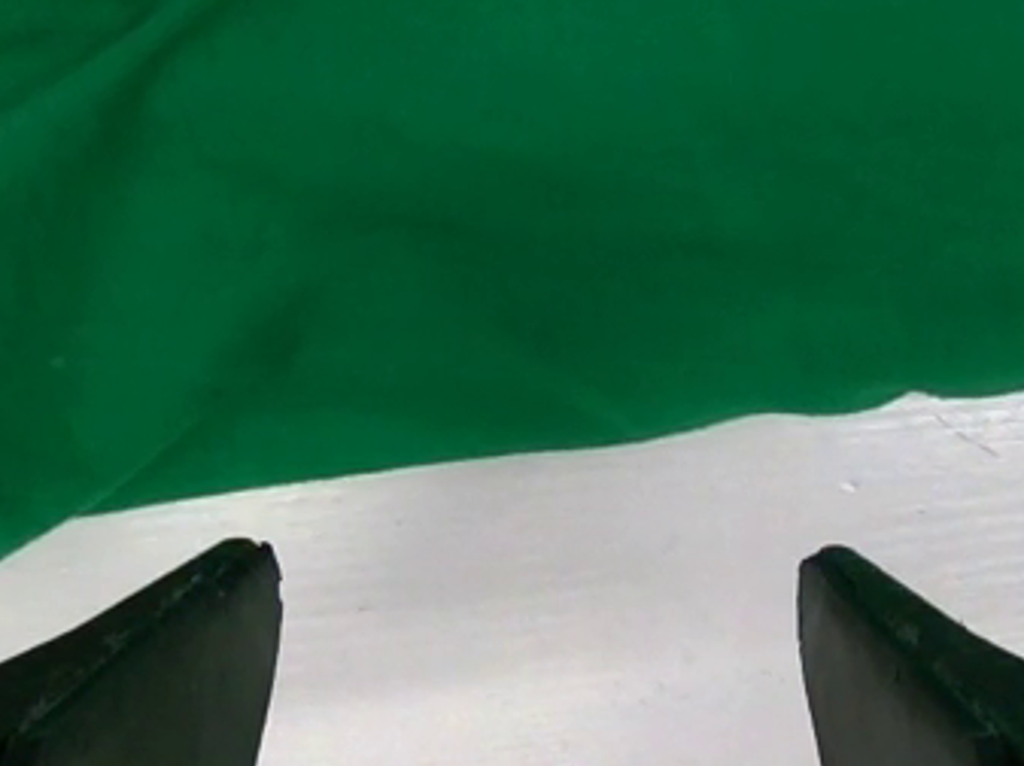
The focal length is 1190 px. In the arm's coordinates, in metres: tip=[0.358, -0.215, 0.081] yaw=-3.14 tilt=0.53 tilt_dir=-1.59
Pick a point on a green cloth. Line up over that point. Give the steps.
Green cloth: pixel (189, 86)
Going straight down, the gripper lands at: (547, 407)
Offset right in the image ≈ -0.054 m
Offset up in the image ≈ 0.054 m
Image right, in the arm's axes = (cos(yaw), sin(yaw)) = (cos(-3.14), sin(-3.14)) = (-1.000, -0.002)
Image up, in the arm's axes = (-sin(yaw), cos(yaw)) = (0.002, -1.000)
Move = offset right · image right + offset up · image up = -0.054 · (-1.000, -0.002) + 0.054 · (0.002, -1.000) = (0.054, -0.054) m
New position = tip + move = (0.358, -0.215) + (0.054, -0.054) = (0.412, -0.269) m
Distance to move = √(0.054² + (-0.054)²) = 0.076 m
Lined up before the move (within 0.02 m)? 0.076 ≥ 0.02, so no
